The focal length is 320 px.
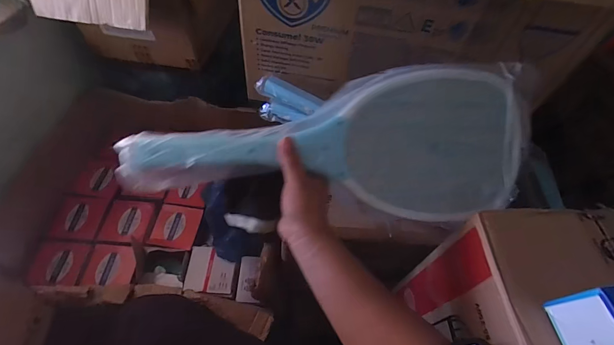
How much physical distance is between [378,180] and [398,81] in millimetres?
134

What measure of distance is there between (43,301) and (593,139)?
1410 mm

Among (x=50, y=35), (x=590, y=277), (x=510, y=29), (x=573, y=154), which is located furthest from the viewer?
(x=573, y=154)

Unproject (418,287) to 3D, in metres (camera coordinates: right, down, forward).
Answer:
(0.201, 0.207, 0.574)

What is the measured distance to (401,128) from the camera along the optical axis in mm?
437

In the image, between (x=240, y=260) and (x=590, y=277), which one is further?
(x=240, y=260)

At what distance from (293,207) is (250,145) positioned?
0.300ft

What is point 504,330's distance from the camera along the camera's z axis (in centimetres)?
35.8

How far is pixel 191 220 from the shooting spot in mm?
878

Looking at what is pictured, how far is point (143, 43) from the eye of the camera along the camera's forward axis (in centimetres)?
76.3

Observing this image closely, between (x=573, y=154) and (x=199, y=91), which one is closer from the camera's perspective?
(x=199, y=91)

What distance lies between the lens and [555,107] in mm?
1120

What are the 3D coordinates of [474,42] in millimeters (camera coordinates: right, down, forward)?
(291, -226, 553)

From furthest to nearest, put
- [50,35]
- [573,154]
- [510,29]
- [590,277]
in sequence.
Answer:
1. [573,154]
2. [50,35]
3. [510,29]
4. [590,277]

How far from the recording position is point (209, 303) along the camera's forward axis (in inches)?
25.19

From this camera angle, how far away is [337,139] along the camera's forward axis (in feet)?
1.344

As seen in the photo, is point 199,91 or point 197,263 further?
point 199,91

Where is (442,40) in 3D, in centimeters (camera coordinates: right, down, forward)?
(24.1, -23.5, 56.7)

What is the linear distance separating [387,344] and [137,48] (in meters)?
0.825

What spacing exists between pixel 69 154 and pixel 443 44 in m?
1.016

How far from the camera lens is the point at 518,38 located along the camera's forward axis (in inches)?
20.86

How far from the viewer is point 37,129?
2.695ft

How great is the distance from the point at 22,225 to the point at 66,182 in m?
0.155
